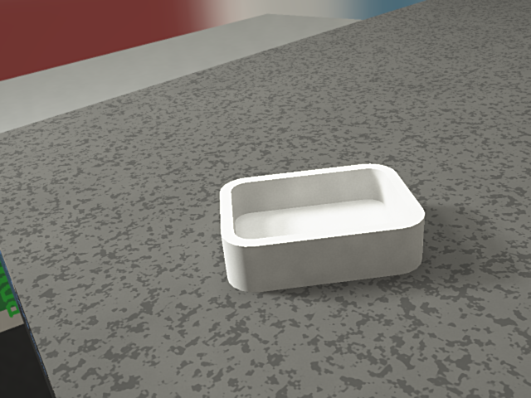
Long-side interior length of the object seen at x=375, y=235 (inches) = 3.2
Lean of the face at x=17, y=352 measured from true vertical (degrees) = 0
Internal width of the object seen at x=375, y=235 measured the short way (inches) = 2.3
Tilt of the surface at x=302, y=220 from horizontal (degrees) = 0
